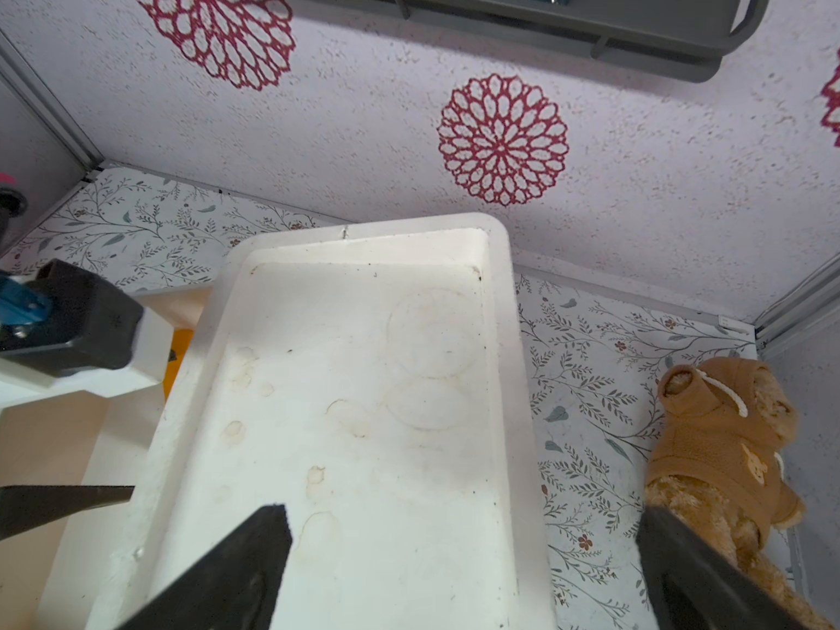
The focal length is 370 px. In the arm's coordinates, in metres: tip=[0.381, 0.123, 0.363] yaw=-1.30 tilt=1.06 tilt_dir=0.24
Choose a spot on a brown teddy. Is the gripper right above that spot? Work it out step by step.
Brown teddy: pixel (713, 474)
Spot straight below the gripper: (454, 557)
Offset right in the image ≈ 0.253 m
Offset up in the image ≈ 0.074 m
Image right, in the arm's axes = (cos(yaw), sin(yaw)) = (cos(-1.30), sin(-1.30)) = (0.267, -0.964)
Image up, in the arm's axes = (-sin(yaw), cos(yaw)) = (0.964, 0.267)
Move = offset right × image right + offset up × image up = 0.253 × (0.267, -0.964) + 0.074 × (0.964, 0.267) = (0.139, -0.224) m
Target = tip + move = (0.381, 0.123) + (0.139, -0.224) = (0.520, -0.101) m
Distance to move = √(0.139² + (-0.224)²) = 0.264 m
Lined up (within 0.02 m)? 0.264 ≥ 0.02, so no
